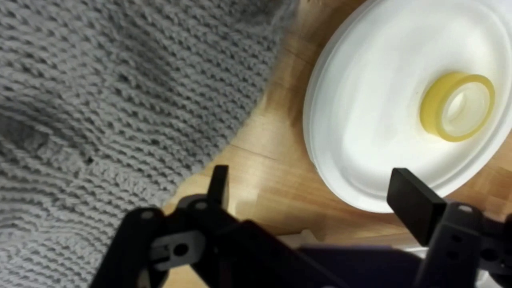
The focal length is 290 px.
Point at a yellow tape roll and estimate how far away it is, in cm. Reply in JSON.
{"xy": [457, 104], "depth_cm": 19.9}
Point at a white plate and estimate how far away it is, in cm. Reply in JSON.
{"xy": [404, 41], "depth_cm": 17.6}
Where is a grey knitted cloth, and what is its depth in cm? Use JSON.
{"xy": [134, 75], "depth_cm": 14.5}
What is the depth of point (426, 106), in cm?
19.4
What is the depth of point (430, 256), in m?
0.081
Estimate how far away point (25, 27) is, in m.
0.133
